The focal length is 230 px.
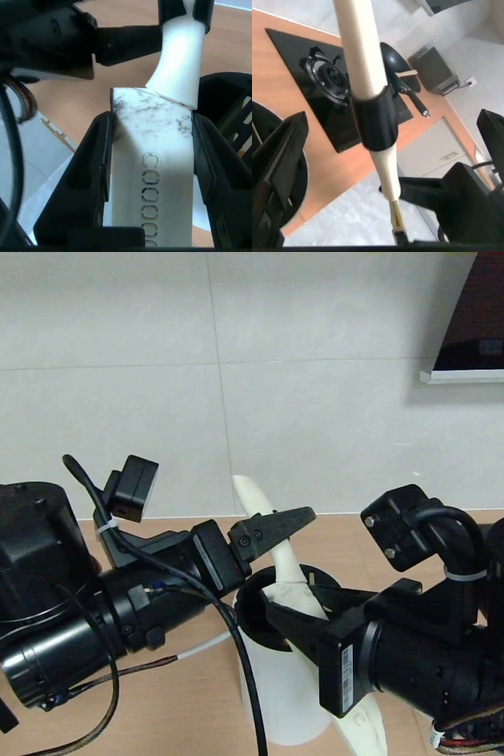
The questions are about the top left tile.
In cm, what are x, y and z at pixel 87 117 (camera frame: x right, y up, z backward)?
(-9.6, 2.2, -56.7)

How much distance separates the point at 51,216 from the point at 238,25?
712mm

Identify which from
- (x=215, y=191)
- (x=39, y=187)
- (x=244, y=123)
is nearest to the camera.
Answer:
(x=215, y=191)

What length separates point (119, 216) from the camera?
121mm

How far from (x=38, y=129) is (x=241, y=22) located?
106.0 centimetres

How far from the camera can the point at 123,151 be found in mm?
123

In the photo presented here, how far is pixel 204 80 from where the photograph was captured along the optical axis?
26.9 centimetres

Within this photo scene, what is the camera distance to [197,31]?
0.126 metres

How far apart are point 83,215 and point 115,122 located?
6.1 cm

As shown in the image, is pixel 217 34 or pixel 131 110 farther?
pixel 217 34

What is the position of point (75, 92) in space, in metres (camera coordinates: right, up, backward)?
(-0.140, 0.094, -0.632)

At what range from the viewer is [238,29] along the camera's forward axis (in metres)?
0.609

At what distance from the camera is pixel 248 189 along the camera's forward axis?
78 mm

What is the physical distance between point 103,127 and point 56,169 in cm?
145.5

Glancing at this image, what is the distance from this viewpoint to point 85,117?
0.569 m

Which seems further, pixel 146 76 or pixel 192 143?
pixel 146 76

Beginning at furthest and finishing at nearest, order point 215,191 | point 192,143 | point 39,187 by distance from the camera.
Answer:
point 39,187 > point 192,143 > point 215,191

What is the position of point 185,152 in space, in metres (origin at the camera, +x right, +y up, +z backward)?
(0.031, -0.014, -0.120)

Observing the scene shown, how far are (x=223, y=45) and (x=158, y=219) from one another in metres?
0.584

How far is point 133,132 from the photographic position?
0.122m

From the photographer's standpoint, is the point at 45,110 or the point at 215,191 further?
the point at 45,110

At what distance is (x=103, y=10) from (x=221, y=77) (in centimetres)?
73.7

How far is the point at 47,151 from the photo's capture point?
1366mm
